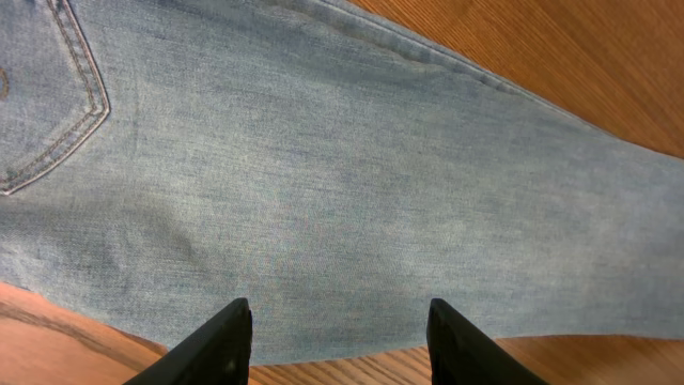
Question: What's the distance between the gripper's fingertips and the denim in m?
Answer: 0.148 metres

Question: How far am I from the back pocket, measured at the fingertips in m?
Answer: 0.204 metres

